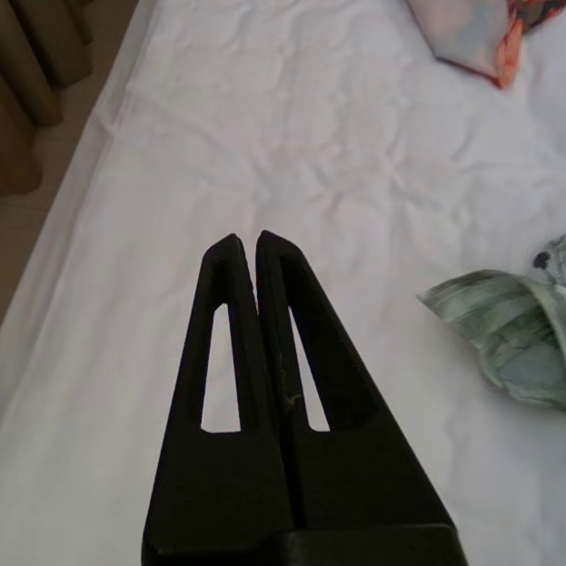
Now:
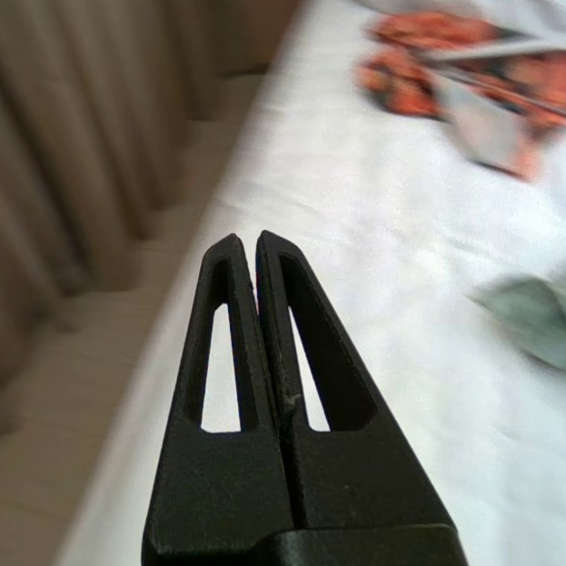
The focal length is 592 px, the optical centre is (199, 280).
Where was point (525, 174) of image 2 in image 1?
[504, 78]
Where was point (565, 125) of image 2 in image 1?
out of view
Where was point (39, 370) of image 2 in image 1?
out of view
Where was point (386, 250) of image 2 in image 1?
[305, 200]
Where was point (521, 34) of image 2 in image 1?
out of view
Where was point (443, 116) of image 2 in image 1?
out of view
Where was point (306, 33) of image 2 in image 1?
out of view
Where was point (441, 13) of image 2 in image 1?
out of view
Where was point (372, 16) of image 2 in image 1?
out of view
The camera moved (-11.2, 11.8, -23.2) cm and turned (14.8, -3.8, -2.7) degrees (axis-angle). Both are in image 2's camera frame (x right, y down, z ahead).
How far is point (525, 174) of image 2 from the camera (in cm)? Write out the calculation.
Match in image 1: (504, 78)
Lens distortion: small
With the camera's turn undone = (504, 78) rotated by (-14.8, 3.8, 2.7) degrees = (544, 249)
Disparity in y = 249 - 174 = 75 px
Pixels from centre = 249 - 280 = -31 px
Depth = (focal length * move down - pixels from centre * move ahead) / disparity = (592 * 11.8 - (-31) * (-23.2)) / 75 = (6985.6 - 719.2) / 75 = 6266.4 / 75 = 83.6 cm
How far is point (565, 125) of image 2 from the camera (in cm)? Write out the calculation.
Match in image 1: out of view, so can't triangulate
Depth: about 90.2 cm
